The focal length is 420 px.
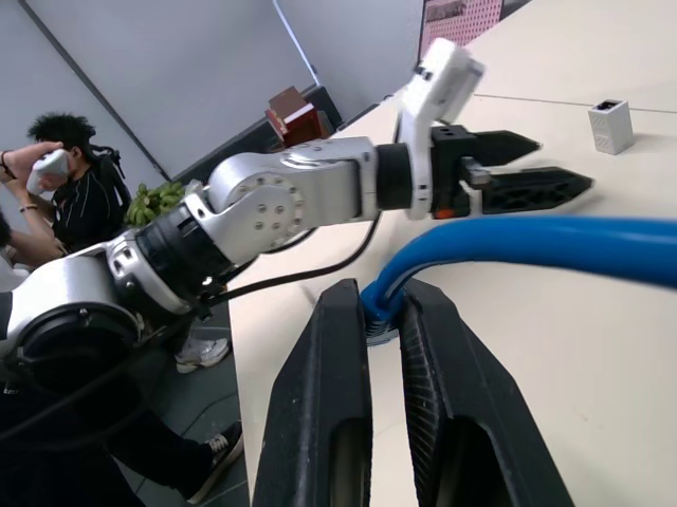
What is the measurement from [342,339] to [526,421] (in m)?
0.030

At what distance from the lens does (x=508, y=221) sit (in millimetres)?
56

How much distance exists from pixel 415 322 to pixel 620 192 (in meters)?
0.257

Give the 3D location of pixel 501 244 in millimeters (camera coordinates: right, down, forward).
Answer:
(23, -2, 56)

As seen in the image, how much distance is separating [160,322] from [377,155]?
7.29 inches

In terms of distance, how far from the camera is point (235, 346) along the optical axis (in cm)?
37.0

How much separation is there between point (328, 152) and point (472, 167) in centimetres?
9.4

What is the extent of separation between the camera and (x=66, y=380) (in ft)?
0.823

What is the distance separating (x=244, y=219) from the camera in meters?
0.259

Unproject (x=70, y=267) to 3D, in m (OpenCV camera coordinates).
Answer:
(-0.170, 0.006, 0.265)

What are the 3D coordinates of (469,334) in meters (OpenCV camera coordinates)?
(0.023, 0.013, 0.073)

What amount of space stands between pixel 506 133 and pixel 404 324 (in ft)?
0.860

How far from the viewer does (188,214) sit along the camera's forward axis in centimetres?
26.2

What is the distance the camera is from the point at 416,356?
0.072 m

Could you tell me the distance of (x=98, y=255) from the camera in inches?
11.11

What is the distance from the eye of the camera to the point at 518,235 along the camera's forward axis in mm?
54

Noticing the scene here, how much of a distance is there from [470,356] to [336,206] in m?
0.221

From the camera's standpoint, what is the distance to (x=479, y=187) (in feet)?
0.873
